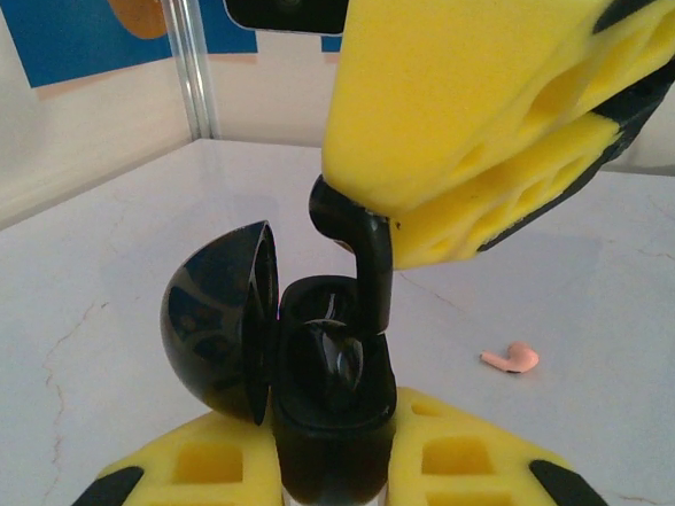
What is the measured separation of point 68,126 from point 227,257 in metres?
0.615

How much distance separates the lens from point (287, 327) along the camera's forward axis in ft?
0.264

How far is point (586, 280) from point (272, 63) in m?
0.552

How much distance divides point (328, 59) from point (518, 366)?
538mm

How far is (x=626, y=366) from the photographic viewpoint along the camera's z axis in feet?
0.884

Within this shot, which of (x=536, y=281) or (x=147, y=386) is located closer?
(x=147, y=386)

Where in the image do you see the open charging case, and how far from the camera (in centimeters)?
(326,378), 6.6 centimeters

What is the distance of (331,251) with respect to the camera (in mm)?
404

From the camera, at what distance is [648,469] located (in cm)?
21.4

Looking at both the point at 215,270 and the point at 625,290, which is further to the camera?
the point at 625,290

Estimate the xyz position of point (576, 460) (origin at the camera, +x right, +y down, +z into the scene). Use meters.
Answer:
(0.116, 0.101, 0.220)

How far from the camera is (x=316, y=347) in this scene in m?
0.069

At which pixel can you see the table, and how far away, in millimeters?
(86, 318), 337 millimeters

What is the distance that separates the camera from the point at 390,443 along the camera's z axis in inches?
2.68

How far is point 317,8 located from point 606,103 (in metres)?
0.087

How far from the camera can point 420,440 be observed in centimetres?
6.8

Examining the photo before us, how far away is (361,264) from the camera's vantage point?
0.247 feet

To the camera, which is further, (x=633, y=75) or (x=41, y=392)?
(x=41, y=392)

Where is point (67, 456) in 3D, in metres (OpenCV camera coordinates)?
(-0.143, 0.108, 0.235)
